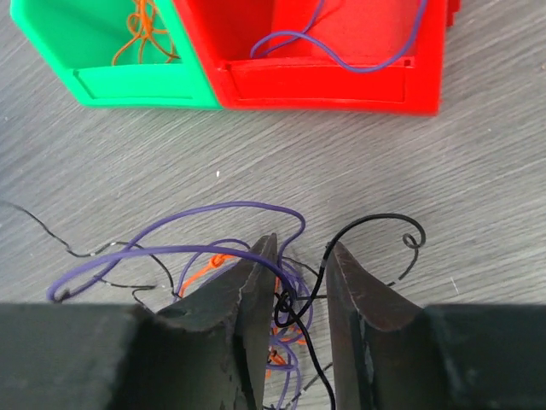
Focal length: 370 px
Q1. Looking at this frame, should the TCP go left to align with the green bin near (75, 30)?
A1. Yes

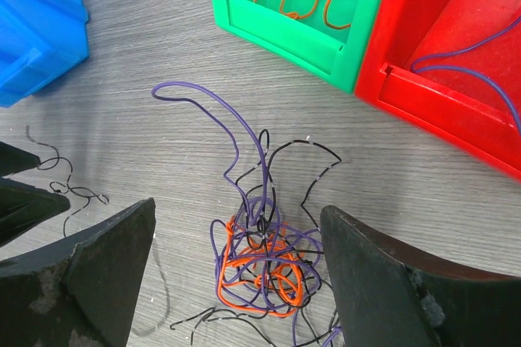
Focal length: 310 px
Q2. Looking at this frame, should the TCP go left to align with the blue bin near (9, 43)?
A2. Yes

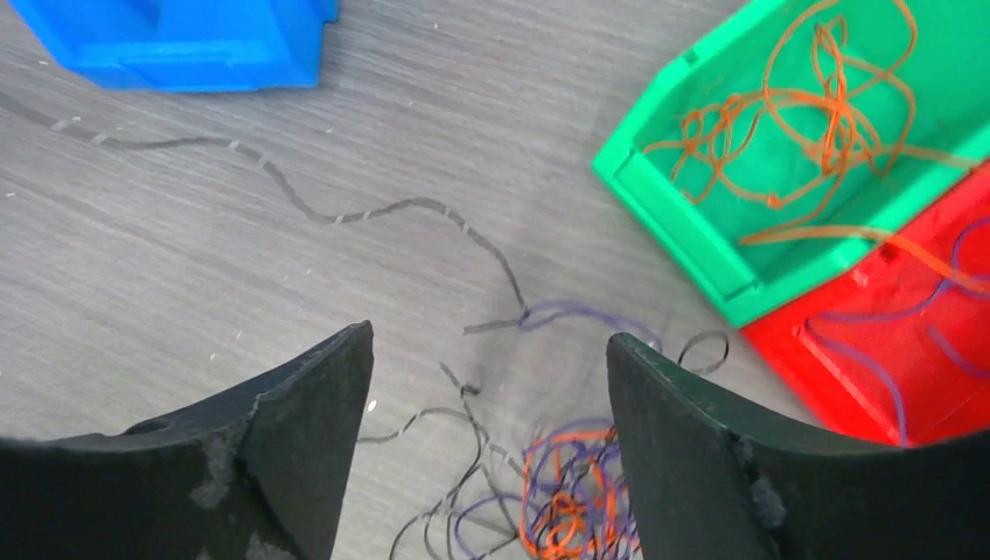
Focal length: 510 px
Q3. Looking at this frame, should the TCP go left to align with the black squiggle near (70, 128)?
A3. Yes

